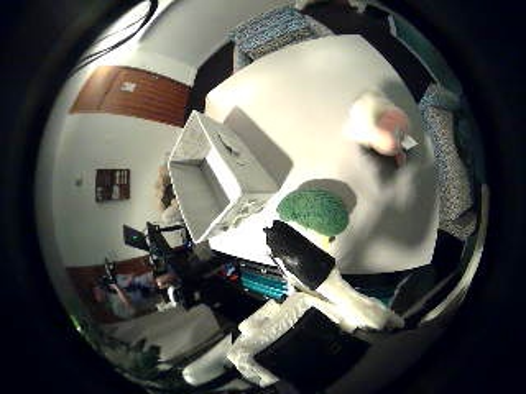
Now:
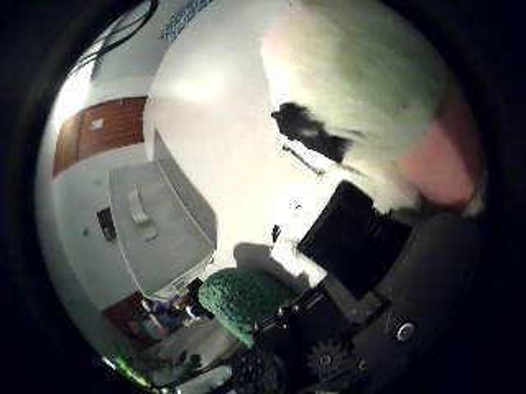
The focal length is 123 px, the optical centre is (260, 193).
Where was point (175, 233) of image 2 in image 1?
[255, 170]
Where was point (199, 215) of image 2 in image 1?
[272, 167]
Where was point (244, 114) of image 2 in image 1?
[329, 121]
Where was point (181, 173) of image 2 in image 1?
[266, 138]
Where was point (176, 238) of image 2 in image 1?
[257, 173]
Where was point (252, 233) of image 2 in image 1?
[319, 172]
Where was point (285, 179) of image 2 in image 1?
[342, 147]
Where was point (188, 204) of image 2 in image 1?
[261, 159]
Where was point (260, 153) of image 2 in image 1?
[334, 136]
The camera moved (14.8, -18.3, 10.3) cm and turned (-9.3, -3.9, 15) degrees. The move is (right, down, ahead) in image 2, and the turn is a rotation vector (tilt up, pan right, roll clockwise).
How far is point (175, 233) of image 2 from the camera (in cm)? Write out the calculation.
Match in image 1: (255, 170)
Lens distortion: too large to triangulate
Depth ≈ 19.7 cm
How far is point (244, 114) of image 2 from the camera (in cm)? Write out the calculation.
Match in image 1: (329, 121)
Lens distortion: too large to triangulate
Depth ≈ 10.7 cm
